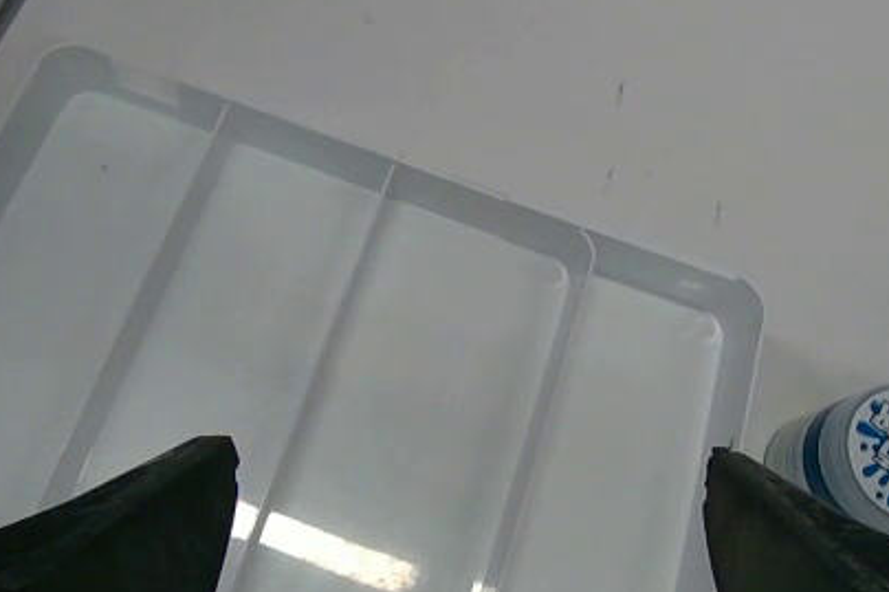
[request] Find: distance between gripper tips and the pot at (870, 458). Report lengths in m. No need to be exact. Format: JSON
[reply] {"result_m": 0.27}
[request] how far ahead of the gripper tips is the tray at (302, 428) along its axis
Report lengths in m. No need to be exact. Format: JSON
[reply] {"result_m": 0.14}
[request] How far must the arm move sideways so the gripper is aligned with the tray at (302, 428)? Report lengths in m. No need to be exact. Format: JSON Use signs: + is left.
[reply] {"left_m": 0.08}
